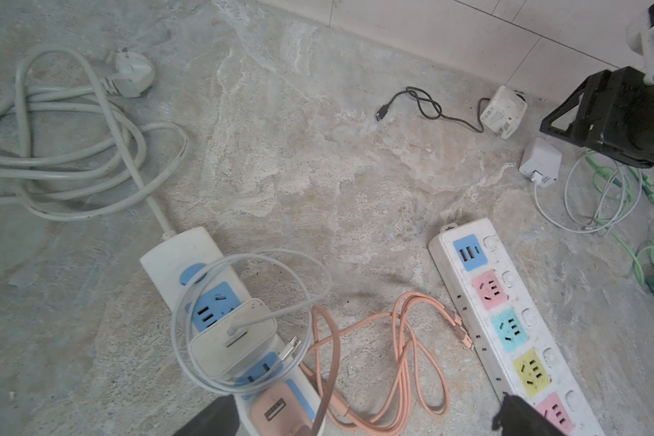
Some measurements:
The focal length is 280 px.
Rejecting the object shown lower in the frame, which of the white adapter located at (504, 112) or the white power strip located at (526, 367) would be chosen?
Options: the white adapter | the white power strip
Answer: the white adapter
Which of the white power strip or the white adapter survives longer if the picture is cropped upward from its bottom?
Options: the white power strip | the white adapter
Answer: the white adapter
If arms enter from the left and right edges of the photo and the nearer arm always does the grasp, should the left arm take the white power strip?
Options: no | yes
Answer: no
A rope from the camera is just long enough to reach the white power strip. Would it reach the white adapter too?
Options: yes | no
Answer: no
For someone behind the camera facing the same way, is the white power strip on their right-hand side?
Options: yes | no
Answer: yes
